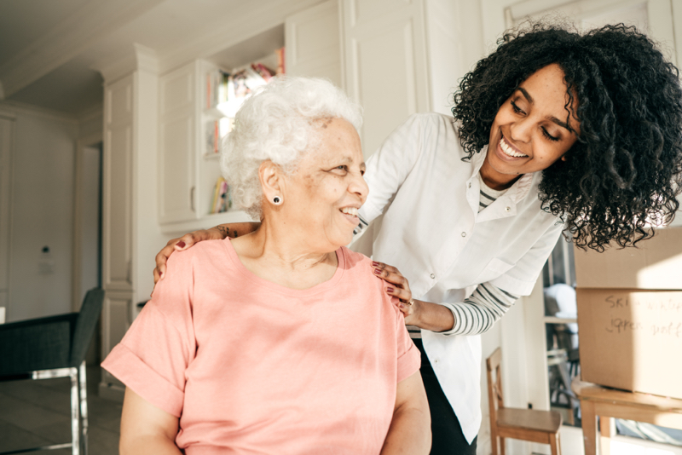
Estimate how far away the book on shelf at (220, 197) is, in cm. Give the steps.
Opposite edges: (222, 176), (217, 213)
True size ≈ 31.1 cm
Size in the image = √((222 - 217)² + (213 - 176)²) = 37 px
Focal length ≈ 410 px
Depth = focal length · true size / size in the image = 410 · 31.1 / 37 = 344.6 cm
